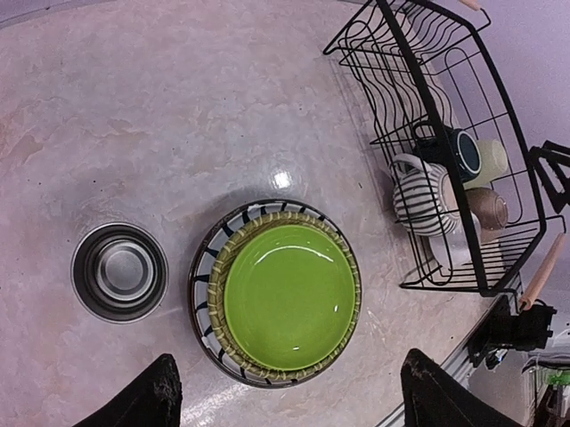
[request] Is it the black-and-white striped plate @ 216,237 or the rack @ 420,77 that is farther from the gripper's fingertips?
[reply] the rack
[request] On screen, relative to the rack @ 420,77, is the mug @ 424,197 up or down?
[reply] down
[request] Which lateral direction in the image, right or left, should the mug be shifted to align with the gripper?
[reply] left
